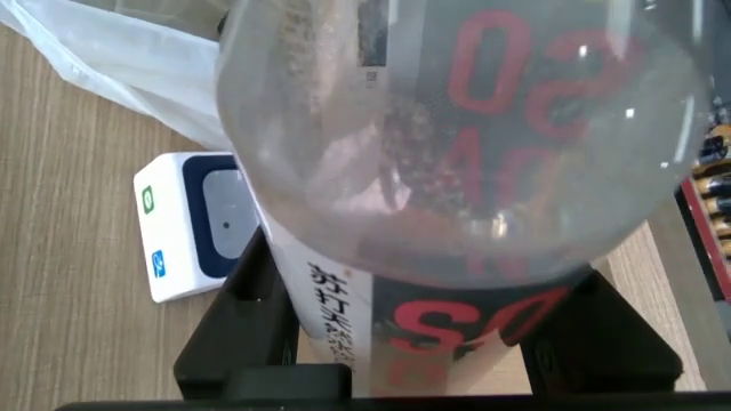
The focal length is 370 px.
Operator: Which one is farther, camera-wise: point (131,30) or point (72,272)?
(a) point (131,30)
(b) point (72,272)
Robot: b
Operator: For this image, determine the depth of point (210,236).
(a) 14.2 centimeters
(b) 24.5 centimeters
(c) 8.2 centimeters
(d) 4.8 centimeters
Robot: b
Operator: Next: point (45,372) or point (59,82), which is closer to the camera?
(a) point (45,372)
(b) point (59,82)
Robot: a
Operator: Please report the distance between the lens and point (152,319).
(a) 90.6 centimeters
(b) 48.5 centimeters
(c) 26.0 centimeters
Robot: c
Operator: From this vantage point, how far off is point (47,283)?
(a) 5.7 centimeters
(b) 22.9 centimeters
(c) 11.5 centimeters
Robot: b
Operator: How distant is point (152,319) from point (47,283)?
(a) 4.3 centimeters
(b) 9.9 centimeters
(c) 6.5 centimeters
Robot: c
